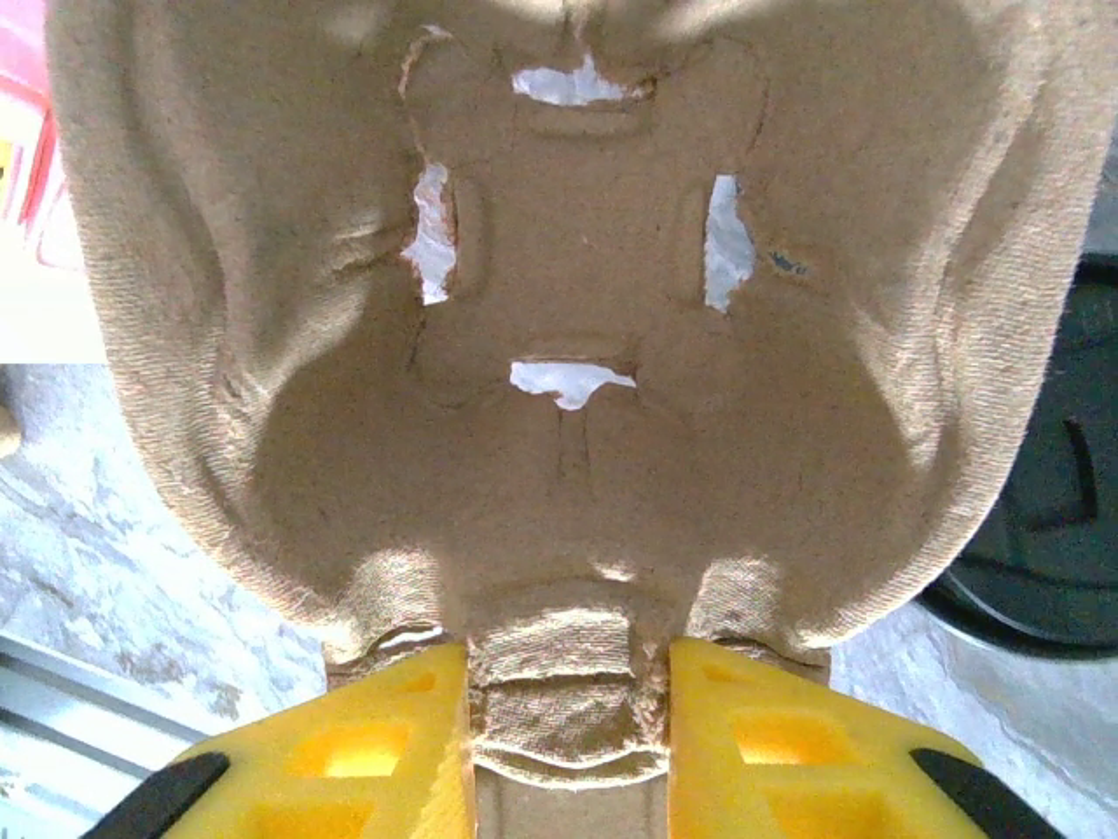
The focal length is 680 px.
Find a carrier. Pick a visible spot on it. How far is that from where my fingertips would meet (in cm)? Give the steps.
Where the fingertips would meet: pixel (569, 678), depth ≈ 9.3 cm
Carrier: pixel (577, 263), depth ≈ 9.9 cm
Forward = object depth - fingertip depth = 9.9 - 9.3 = 0.6 cm
Right of the fingertips ≈ 0.1 cm
Down from the fingertips ≈ -5.8 cm
Straight-line distance = sqrt(forward^2 + right^2 + down^2) = sqrt(0.6^2 + 0.1^2 + (-5.8)^2) = 5.8 cm
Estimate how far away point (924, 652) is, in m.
0.257
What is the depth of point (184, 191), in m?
0.071
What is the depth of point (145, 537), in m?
0.329
